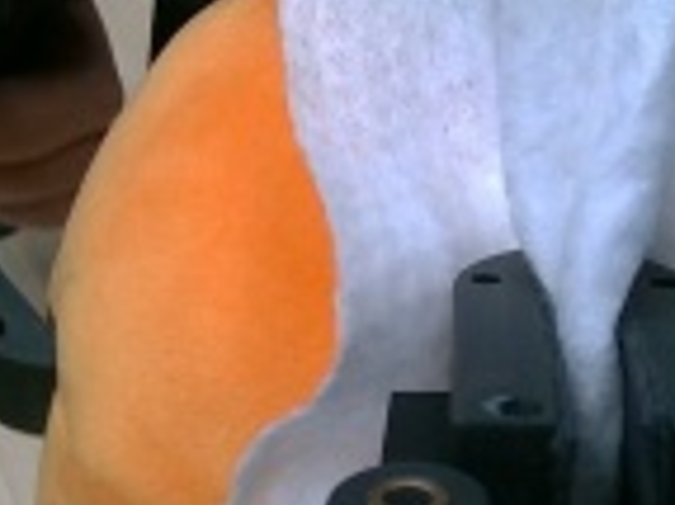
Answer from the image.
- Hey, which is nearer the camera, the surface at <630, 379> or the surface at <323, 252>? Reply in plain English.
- The nearer one is the surface at <630, 379>.
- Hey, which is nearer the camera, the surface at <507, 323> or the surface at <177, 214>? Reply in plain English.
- The nearer one is the surface at <507, 323>.
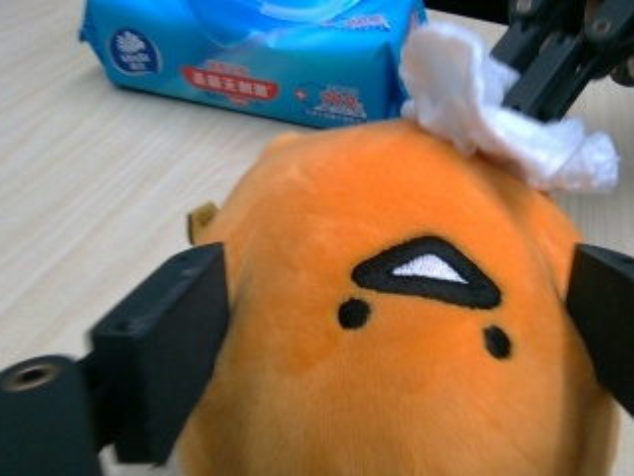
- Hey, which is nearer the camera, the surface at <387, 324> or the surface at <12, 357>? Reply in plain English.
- The nearer one is the surface at <387, 324>.
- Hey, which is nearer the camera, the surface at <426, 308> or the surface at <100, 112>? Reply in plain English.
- The nearer one is the surface at <426, 308>.
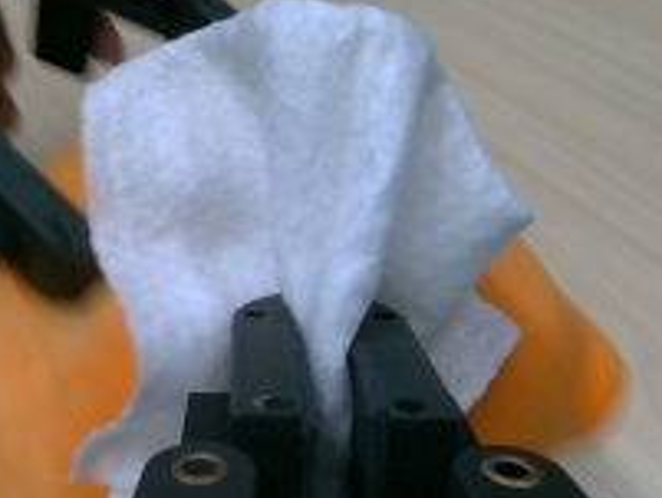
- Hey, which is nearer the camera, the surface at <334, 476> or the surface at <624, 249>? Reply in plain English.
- The nearer one is the surface at <334, 476>.
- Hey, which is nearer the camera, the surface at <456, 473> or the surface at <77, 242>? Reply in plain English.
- The nearer one is the surface at <456, 473>.
